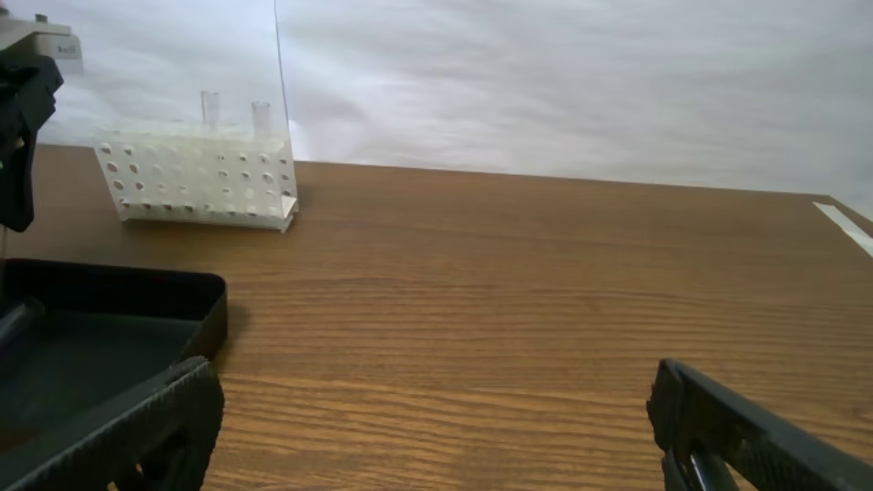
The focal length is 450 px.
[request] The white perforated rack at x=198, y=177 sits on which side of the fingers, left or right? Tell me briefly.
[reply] Left, no doubt.
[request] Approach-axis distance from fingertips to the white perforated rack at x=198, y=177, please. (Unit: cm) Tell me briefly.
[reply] Roughly 32.1 cm ahead of the tips.
